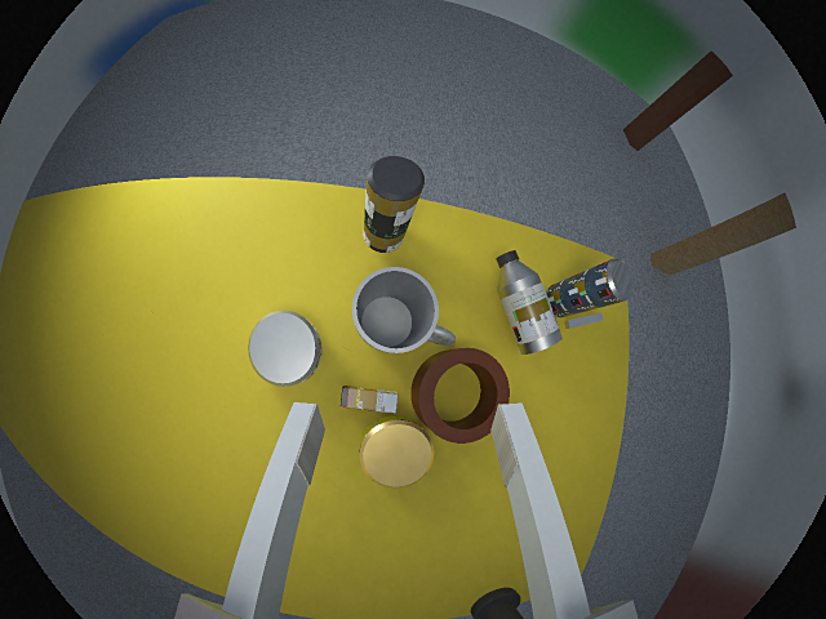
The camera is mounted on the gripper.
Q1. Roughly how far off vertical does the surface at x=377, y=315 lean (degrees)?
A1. 90°

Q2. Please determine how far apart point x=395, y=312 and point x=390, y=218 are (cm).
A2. 12 cm

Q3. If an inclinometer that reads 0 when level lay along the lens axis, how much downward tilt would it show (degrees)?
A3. 75°

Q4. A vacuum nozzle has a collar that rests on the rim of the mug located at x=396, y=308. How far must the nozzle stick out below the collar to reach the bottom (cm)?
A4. 9 cm

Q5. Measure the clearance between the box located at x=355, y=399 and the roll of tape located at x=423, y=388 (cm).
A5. 2 cm

